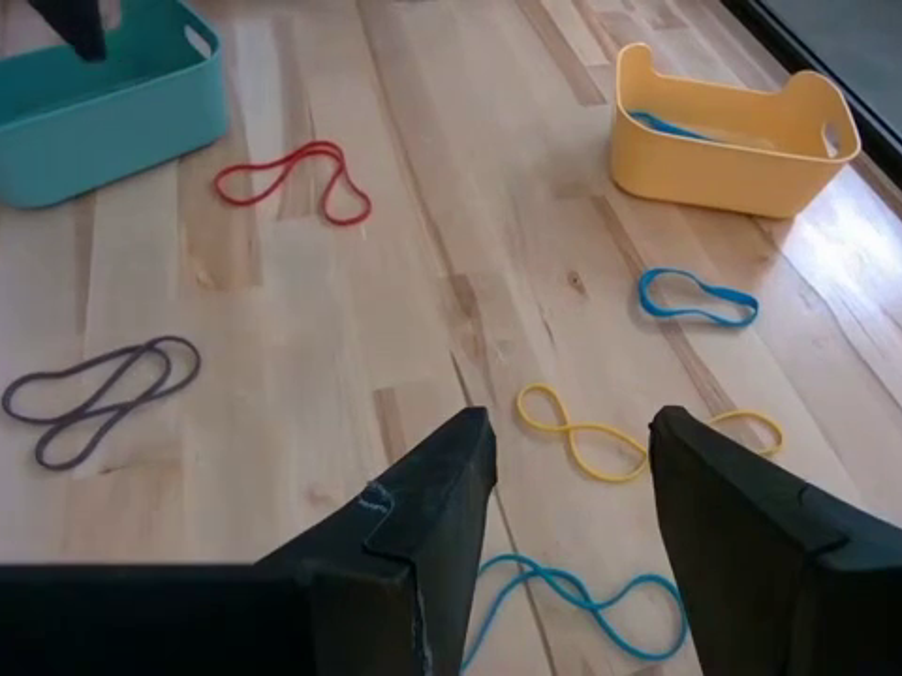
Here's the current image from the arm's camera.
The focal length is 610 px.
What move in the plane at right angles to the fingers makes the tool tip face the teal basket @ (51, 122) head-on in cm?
You'd go 25.5 centimetres left and 4.7 centimetres up.
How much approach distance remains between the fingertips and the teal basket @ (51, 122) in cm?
It's 23.5 centimetres.
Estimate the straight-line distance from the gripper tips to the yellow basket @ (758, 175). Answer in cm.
Roughly 32.1 centimetres.
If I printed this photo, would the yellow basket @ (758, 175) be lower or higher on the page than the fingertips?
The yellow basket @ (758, 175) is higher in the photo.
